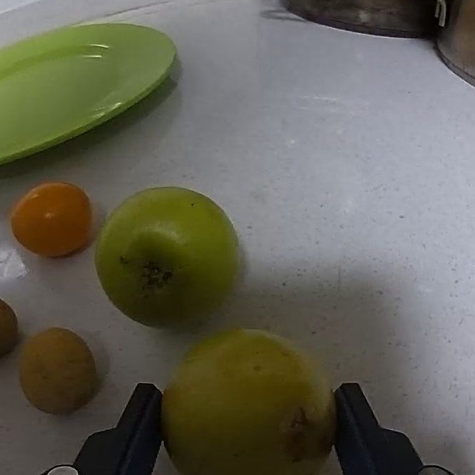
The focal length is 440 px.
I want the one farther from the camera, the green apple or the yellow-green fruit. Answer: Farther: the green apple
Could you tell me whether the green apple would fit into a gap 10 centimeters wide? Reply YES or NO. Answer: YES
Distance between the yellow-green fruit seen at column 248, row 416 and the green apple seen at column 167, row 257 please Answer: That's roughly 5.9 centimeters.
